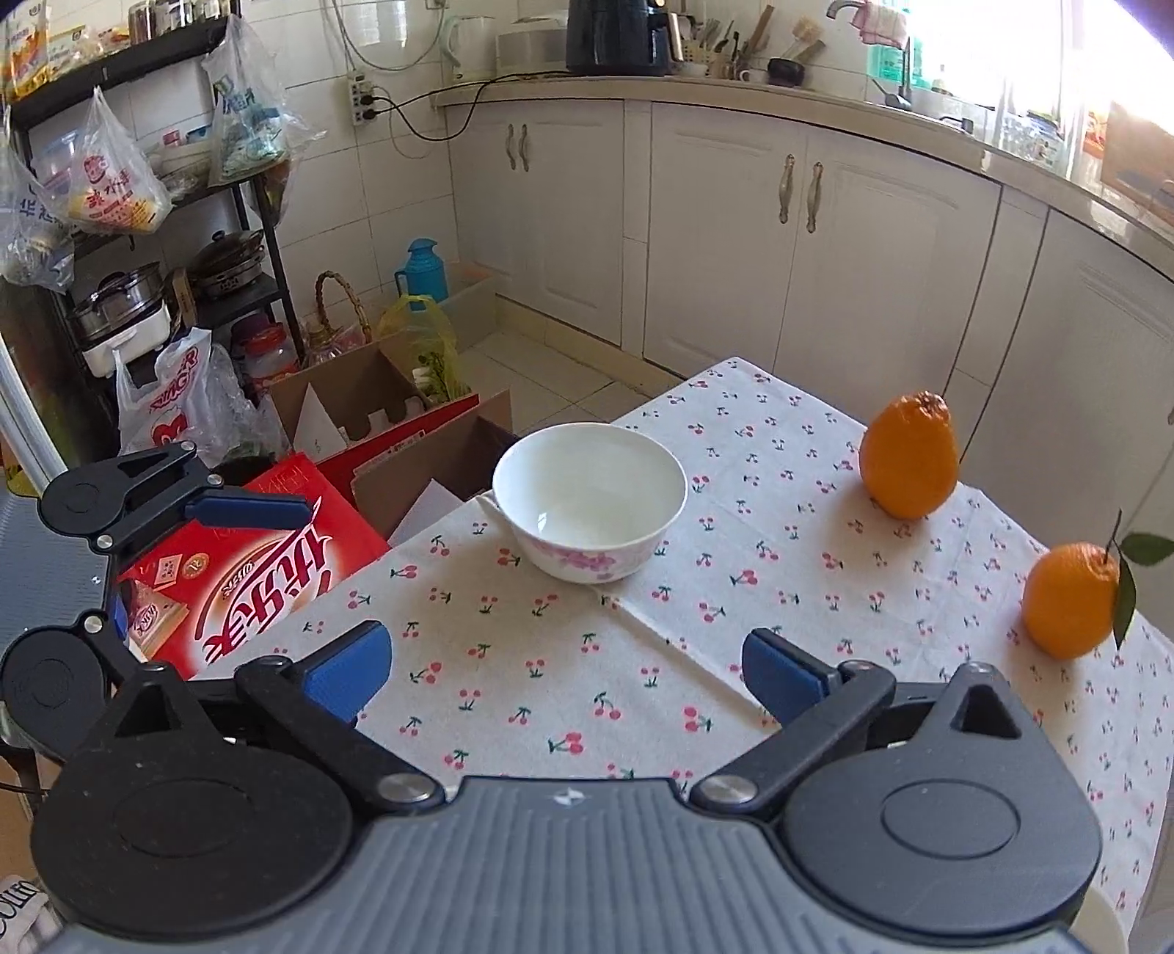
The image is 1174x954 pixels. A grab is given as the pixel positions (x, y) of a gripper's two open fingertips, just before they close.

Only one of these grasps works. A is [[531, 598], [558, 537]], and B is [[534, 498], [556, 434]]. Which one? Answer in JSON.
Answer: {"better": "A", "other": "slips"}

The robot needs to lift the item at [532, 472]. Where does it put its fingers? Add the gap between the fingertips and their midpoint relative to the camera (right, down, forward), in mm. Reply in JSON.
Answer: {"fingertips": [[610, 518], [690, 473]], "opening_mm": 70, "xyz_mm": [54, -6, 349]}

